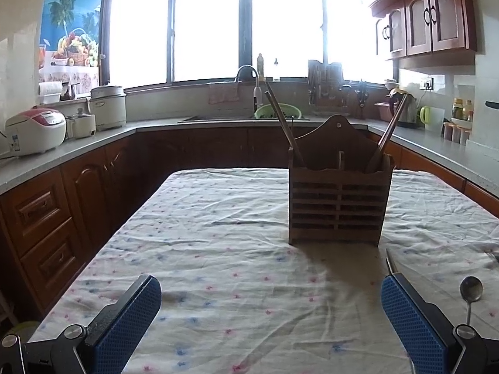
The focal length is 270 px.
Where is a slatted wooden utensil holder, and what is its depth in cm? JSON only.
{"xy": [336, 202], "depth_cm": 36.7}
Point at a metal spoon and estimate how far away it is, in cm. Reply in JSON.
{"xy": [471, 286], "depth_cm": 25.4}
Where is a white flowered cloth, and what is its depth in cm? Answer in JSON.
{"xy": [270, 365], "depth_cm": 20.3}
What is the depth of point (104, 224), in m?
1.207
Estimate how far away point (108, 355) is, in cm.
6.2
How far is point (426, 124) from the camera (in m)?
1.306
